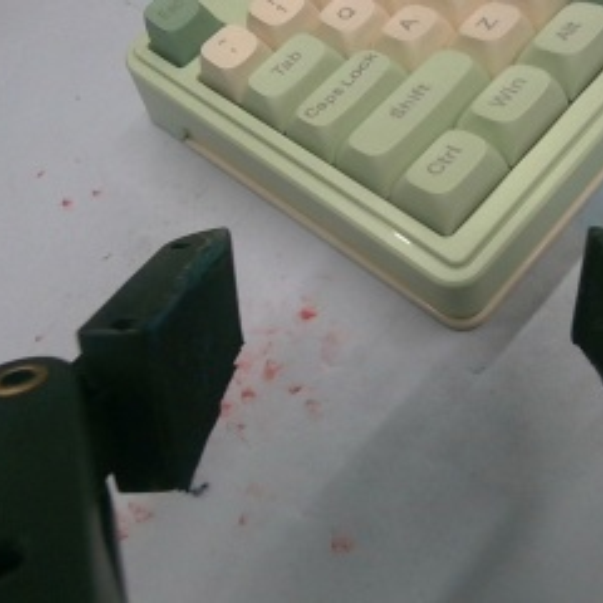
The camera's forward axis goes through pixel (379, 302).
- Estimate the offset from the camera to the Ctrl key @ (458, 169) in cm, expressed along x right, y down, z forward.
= (1.7, -2.9, 11.9)
